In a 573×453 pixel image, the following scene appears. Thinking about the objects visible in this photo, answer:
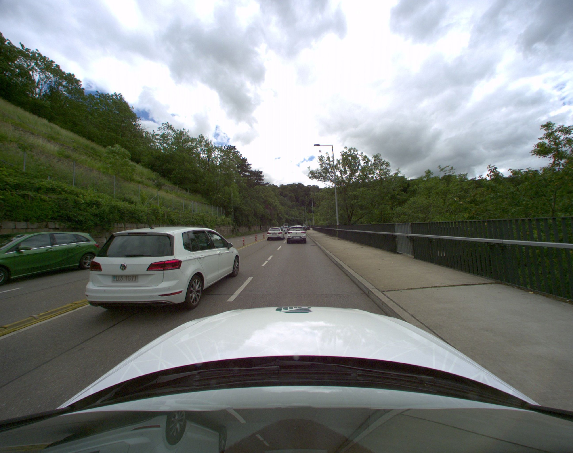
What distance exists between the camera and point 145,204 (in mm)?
18619

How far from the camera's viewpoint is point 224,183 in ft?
140

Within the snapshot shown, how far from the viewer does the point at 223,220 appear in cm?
3363

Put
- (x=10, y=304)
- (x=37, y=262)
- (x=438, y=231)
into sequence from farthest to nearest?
1. (x=37, y=262)
2. (x=438, y=231)
3. (x=10, y=304)

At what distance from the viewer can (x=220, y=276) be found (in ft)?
18.0

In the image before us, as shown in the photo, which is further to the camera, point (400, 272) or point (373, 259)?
point (373, 259)

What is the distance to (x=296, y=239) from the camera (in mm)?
18546

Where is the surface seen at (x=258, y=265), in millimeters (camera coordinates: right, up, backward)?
(-1309, -1608, -8743)

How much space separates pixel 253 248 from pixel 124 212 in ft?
28.8

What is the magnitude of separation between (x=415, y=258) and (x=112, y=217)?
52.5 feet

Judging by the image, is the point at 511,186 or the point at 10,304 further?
the point at 511,186

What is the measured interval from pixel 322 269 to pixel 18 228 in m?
12.5

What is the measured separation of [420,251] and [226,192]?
38.9 meters

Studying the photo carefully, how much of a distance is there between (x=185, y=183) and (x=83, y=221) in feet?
111

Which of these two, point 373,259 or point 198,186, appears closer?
point 373,259

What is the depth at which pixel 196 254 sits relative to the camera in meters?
4.33

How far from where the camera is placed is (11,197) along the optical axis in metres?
8.70

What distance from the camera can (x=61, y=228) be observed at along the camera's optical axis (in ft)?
34.1

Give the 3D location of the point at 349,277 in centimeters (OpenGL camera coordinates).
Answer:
(182, -157, -658)

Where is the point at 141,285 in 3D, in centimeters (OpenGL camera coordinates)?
(-206, -82, -295)

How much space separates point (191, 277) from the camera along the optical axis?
3.97 meters

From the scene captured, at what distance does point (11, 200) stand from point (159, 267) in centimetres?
1098

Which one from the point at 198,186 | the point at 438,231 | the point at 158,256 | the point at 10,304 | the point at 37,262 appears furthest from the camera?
the point at 198,186
